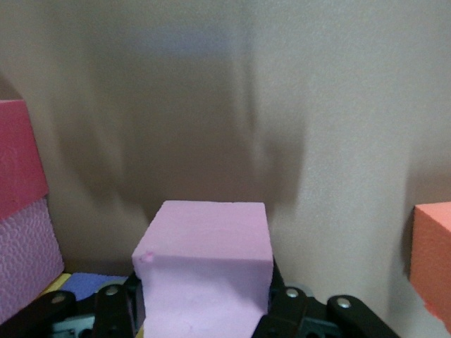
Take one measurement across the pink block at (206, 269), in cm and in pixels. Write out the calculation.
Physical span: about 5.9 cm
Edges: (135, 269), (272, 269)
Span in the image = 272 - 135 = 137 px
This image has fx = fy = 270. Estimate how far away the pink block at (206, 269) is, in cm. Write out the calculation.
Depth = focal length * physical span / span in the image = 270 * 5.9 / 137 = 11.6 cm
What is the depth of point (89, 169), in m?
0.17
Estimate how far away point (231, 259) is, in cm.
11.3
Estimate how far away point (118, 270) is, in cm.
19.4
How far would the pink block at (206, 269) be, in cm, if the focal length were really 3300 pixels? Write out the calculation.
Depth = focal length * physical span / span in the image = 3300 * 5.9 / 137 = 142.1 cm
